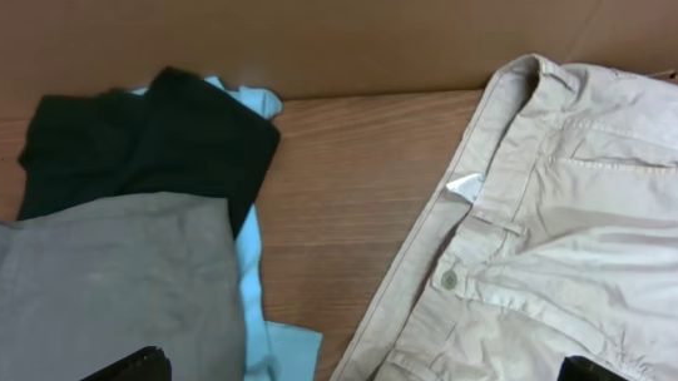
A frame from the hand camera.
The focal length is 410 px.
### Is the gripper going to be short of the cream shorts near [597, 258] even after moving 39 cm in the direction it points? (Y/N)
N

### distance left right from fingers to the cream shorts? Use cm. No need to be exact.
Best guess: 22 cm right.

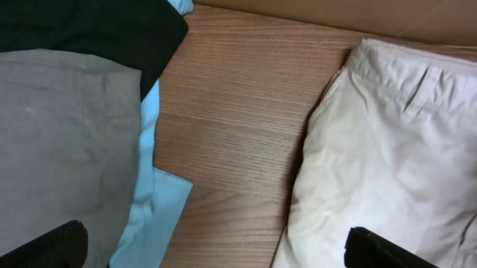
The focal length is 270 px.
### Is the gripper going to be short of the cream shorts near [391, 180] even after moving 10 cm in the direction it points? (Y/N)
Y

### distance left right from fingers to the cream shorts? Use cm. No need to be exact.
Best guess: 23 cm right.

